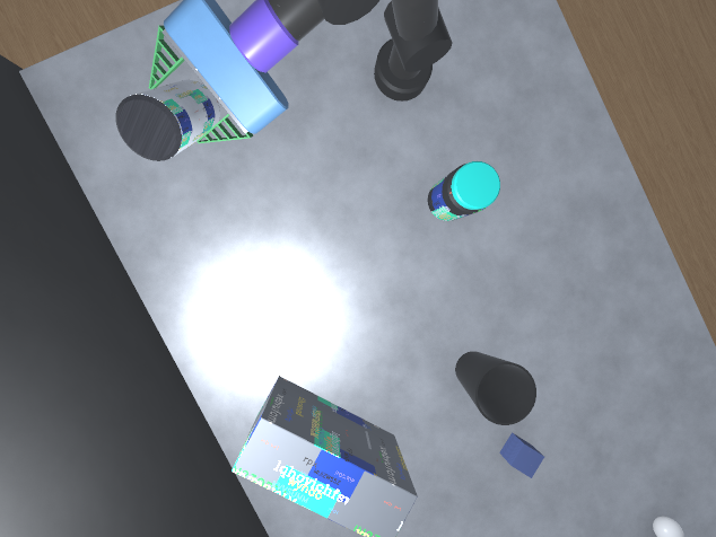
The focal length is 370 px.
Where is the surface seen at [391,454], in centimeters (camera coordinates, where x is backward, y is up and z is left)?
(-50.4, -24.9, -4.4)

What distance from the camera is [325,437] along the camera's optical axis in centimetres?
44.9

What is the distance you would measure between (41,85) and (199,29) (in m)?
0.34

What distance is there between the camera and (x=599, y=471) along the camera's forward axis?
608 mm

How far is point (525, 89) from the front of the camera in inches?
23.15

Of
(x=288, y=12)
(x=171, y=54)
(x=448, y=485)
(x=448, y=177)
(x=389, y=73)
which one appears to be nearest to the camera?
(x=288, y=12)

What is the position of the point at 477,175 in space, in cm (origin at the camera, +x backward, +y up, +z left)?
(-45.8, 11.4, -14.6)

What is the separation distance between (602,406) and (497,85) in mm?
540

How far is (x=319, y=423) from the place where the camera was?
0.48 meters

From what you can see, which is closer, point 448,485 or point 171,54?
point 171,54

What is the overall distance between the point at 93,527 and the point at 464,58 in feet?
2.34

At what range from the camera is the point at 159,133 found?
38.3 cm

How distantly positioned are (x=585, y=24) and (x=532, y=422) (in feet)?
5.07

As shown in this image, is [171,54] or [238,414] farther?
[238,414]

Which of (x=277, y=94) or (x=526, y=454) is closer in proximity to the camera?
(x=277, y=94)

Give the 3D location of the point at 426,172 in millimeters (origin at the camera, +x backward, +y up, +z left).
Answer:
(-578, 149, -105)

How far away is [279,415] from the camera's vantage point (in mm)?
440

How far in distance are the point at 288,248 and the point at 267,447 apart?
0.27 m

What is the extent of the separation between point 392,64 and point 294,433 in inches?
19.42

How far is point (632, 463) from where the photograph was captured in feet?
2.01

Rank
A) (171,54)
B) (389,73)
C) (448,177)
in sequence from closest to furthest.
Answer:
(171,54), (448,177), (389,73)

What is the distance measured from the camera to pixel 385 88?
54.8 centimetres

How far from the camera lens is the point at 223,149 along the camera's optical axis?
55.3 cm
